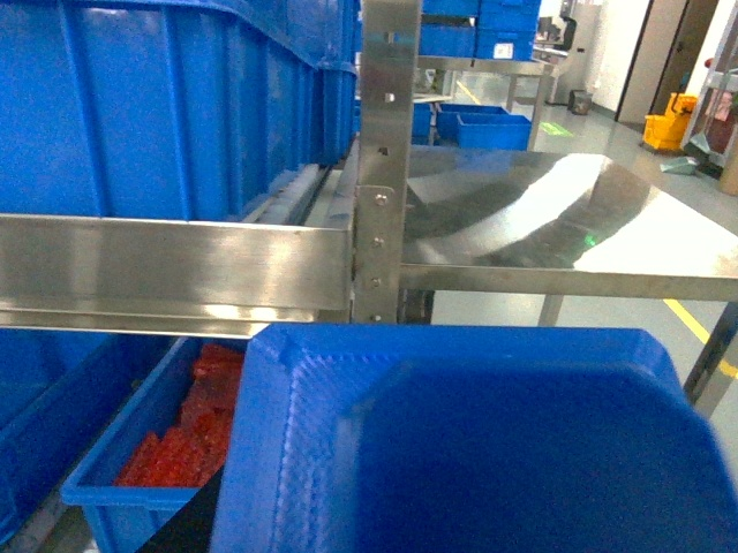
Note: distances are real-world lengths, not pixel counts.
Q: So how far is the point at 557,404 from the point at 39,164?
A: Somewhere around 15.8 inches.
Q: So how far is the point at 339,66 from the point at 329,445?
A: Somewhere around 31.3 inches.
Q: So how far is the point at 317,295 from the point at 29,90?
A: Somewhere around 9.6 inches.
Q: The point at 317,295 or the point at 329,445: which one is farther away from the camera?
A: Farther: the point at 317,295
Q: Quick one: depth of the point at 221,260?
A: The camera is 14.0 inches from the point at 221,260.
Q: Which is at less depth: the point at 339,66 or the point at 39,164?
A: It's the point at 39,164.
